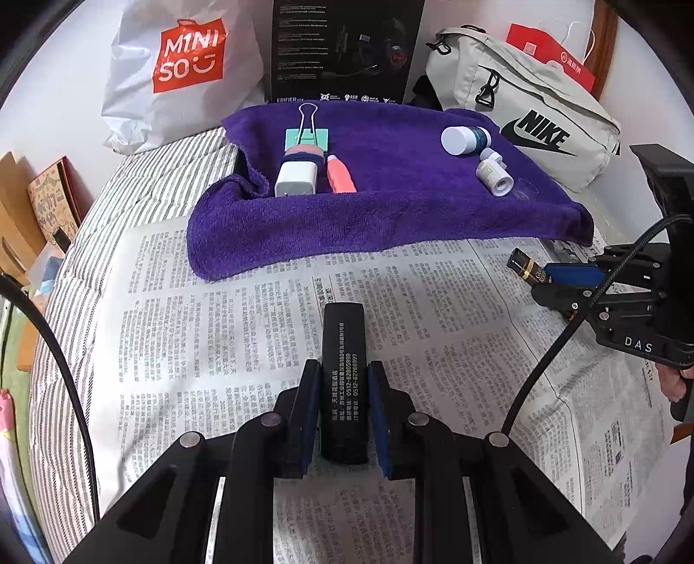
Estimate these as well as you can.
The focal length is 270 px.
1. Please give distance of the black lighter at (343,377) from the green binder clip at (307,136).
0.223 meters.
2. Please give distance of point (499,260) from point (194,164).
0.305 meters.
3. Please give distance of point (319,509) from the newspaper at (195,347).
0.100 meters.
